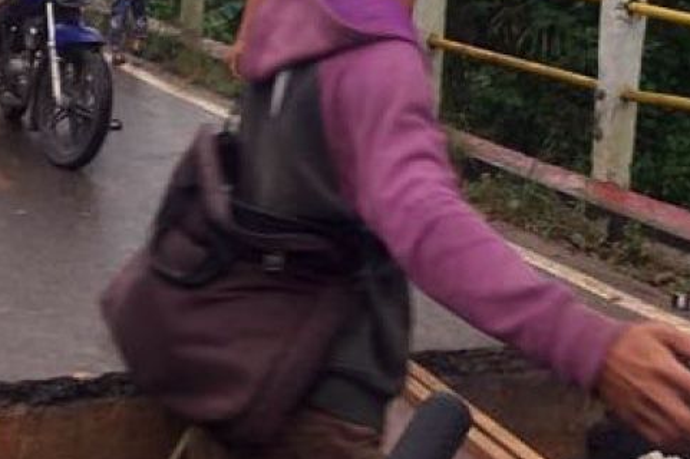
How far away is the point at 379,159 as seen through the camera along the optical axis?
230 cm

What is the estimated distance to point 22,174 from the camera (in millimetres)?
8342

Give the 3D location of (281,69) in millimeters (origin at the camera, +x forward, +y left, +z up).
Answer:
(2459, 88, 222)

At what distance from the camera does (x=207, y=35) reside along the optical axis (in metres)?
14.2

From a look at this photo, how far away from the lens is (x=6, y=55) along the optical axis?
9268mm

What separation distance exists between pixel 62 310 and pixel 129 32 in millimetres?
6951

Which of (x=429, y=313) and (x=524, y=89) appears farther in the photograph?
(x=524, y=89)

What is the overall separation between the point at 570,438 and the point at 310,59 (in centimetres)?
390

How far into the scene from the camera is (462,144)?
29.8 feet

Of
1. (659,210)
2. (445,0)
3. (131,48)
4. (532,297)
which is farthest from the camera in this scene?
(131,48)

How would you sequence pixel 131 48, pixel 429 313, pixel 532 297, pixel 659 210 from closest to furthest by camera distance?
1. pixel 532 297
2. pixel 429 313
3. pixel 659 210
4. pixel 131 48

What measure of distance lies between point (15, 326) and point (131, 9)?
23.1 ft

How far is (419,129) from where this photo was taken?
2.32 metres

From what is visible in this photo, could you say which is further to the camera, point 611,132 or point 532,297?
point 611,132

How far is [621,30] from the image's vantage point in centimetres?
795

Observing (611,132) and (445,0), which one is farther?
(445,0)

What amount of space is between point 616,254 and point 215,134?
5214 mm

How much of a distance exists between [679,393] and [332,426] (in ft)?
2.15

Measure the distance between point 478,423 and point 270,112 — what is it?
3.20 metres

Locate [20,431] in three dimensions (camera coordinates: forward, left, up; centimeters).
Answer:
(524, 97, -60)

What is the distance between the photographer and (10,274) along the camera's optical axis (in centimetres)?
648

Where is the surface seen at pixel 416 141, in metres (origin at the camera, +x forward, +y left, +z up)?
(2.31, -0.09, 0.11)

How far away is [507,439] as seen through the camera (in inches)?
212
